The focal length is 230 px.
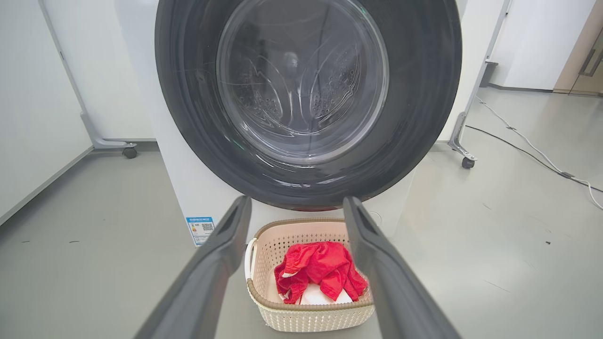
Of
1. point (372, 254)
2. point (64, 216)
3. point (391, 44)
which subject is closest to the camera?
point (372, 254)

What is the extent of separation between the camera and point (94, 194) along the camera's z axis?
2.904 feet

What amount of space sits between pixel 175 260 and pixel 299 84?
573 millimetres

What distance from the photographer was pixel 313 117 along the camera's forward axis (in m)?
0.497

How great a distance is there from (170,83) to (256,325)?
516 mm

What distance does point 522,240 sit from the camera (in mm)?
734

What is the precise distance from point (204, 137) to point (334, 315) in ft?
1.355

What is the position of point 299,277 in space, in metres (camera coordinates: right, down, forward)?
(-0.006, 0.206, 0.503)

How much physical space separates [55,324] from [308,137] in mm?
709

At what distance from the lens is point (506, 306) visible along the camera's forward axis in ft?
1.793

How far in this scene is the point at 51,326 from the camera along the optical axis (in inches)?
18.75

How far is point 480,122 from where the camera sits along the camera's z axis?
5.591 ft

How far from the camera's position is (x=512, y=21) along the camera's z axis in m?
2.352

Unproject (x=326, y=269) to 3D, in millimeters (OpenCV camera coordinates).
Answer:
(52, 187, 495)

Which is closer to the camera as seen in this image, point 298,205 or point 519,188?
point 298,205

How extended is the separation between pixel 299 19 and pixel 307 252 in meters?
0.447

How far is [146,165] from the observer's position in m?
1.072

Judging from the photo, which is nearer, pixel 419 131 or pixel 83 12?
pixel 419 131

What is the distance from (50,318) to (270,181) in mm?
603

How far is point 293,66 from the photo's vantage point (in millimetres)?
444

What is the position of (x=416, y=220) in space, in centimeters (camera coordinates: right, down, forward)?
(40.2, 13.2, 80.6)

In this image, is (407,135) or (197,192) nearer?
(407,135)

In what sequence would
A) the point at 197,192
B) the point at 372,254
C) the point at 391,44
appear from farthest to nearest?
the point at 197,192, the point at 391,44, the point at 372,254
